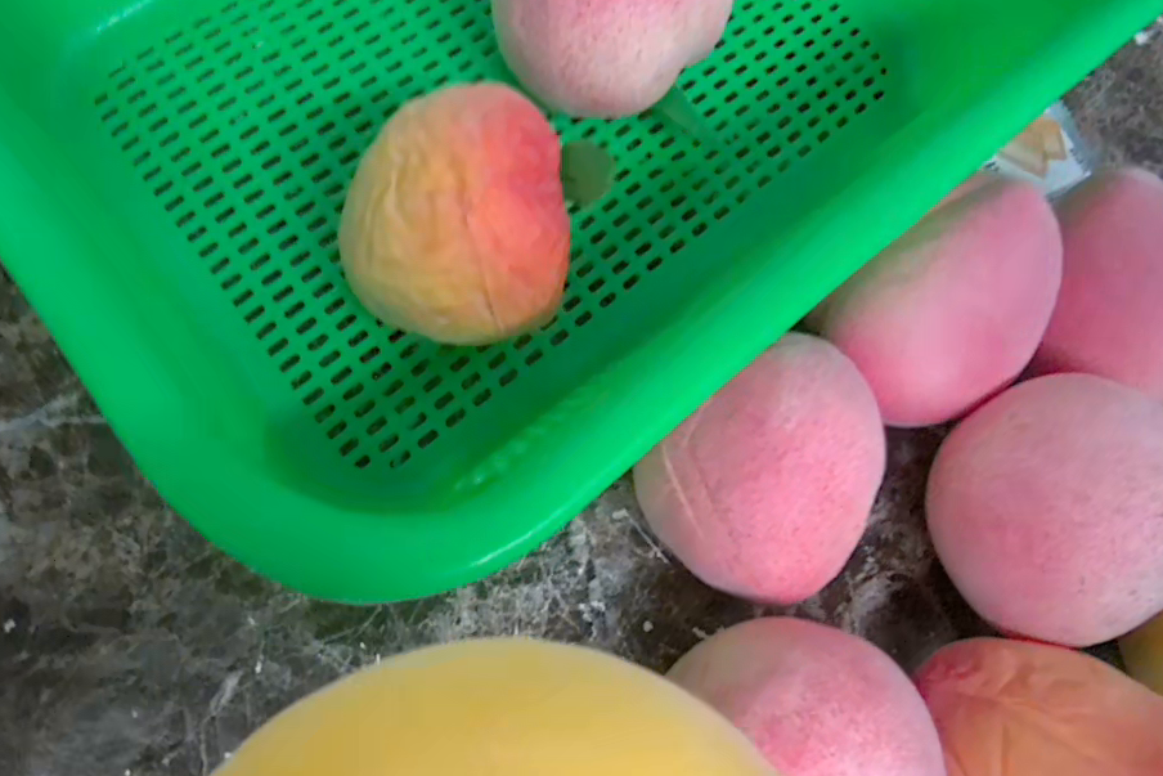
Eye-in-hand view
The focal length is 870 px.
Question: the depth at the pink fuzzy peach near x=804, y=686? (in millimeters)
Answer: About 224 millimeters from the camera.

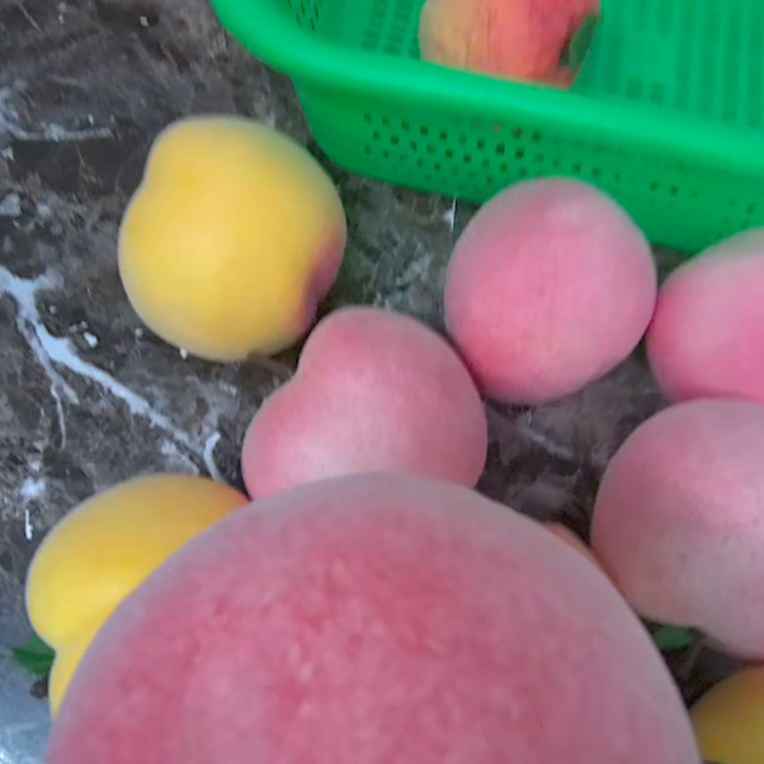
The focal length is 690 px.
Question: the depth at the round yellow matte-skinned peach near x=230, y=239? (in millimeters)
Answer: About 227 millimeters from the camera.

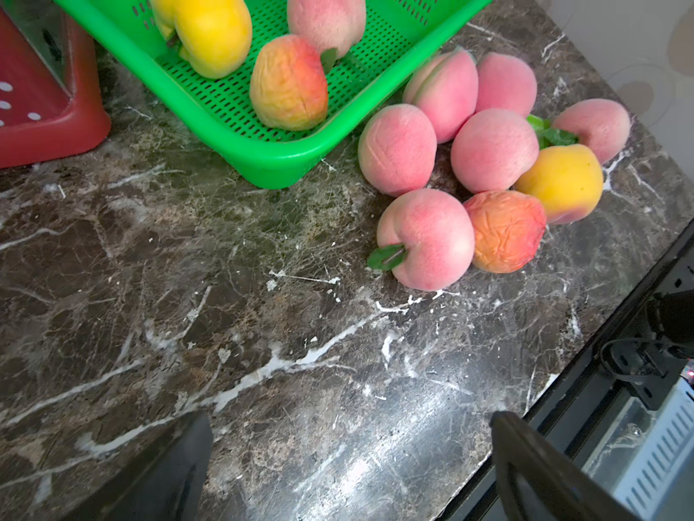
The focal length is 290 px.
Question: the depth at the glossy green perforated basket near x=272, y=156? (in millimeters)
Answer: About 182 millimeters from the camera.

